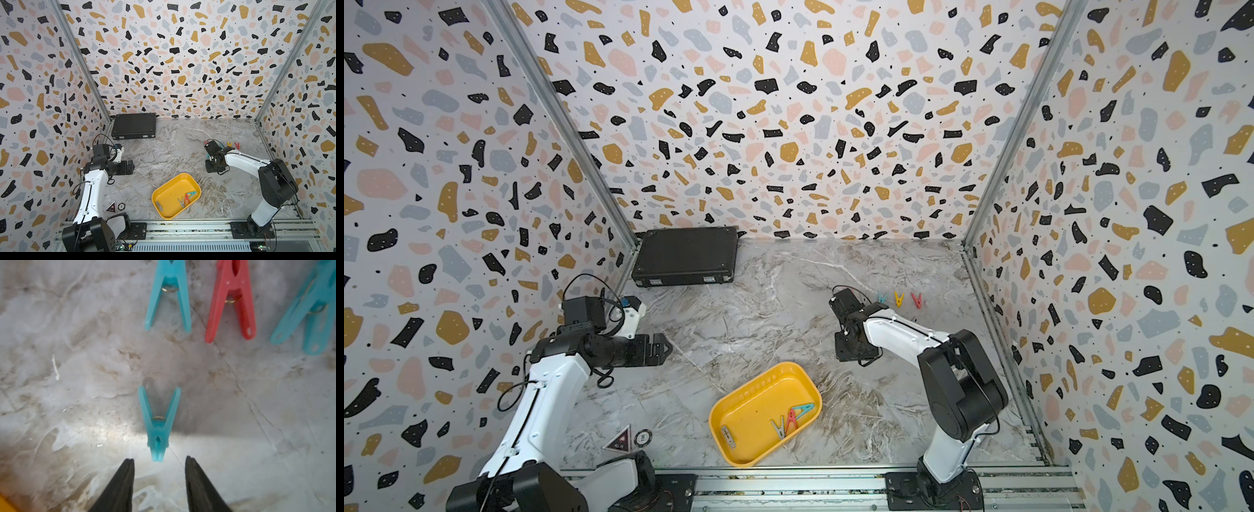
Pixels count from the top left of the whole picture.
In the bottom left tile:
Looking through the camera, the point at x=51, y=376 is about ten centimetres away.
The camera depth at the teal clothespin near x=158, y=421 is eleven centimetres.
Seen from the camera, the point at x=99, y=411 lies at a depth of eleven centimetres.
The point at x=52, y=299 sits nine centimetres from the camera.
The camera's distance to the point at x=134, y=350 comes out to ten centimetres.
The point at x=174, y=502 lies at roughly thirteen centimetres from the camera.
As the crow flies, the point at x=297, y=329 to the teal clothespin near x=158, y=421 is twelve centimetres.
